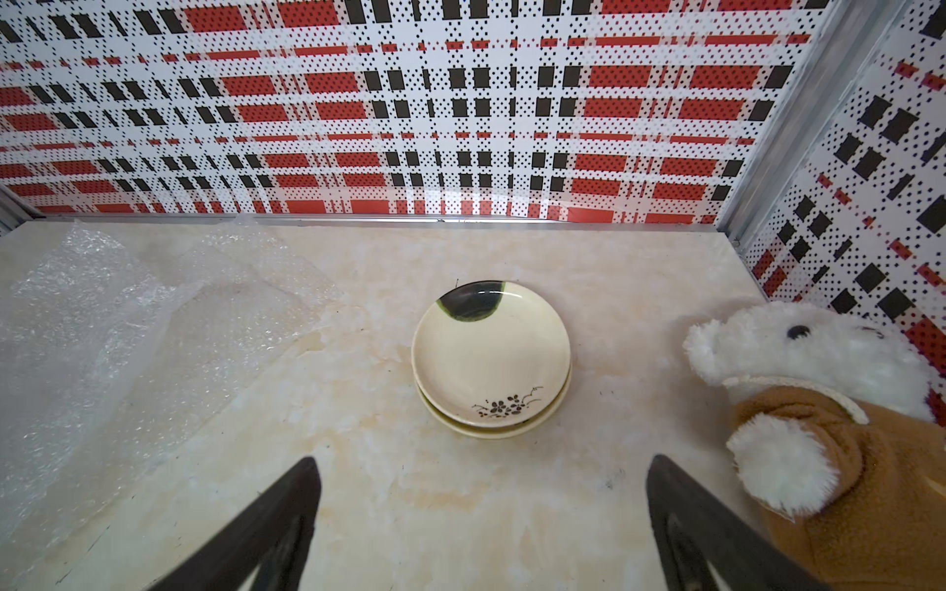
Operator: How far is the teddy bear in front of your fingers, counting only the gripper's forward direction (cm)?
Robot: Around 11.8cm forward.
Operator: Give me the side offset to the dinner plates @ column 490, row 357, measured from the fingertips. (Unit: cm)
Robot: 1.3cm right, roughly.
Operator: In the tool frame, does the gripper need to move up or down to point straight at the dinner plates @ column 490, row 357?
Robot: It's down.
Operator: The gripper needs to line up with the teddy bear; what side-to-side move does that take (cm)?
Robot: 23.1cm right, roughly.
